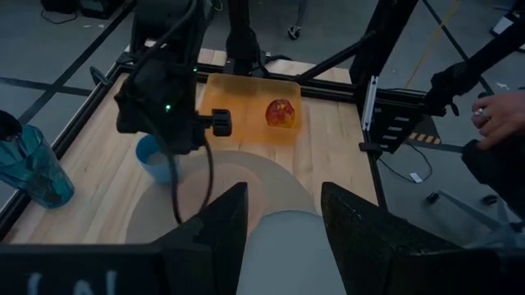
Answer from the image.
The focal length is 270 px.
To centre the light-blue cup by trimming the frame, which side should I trim, left or right?
1: left
2: right
-> 2: right
When the apple and the light-blue cup are slid together sideways, which edge of the apple makes contact, right or left?
1: right
2: left
-> 2: left
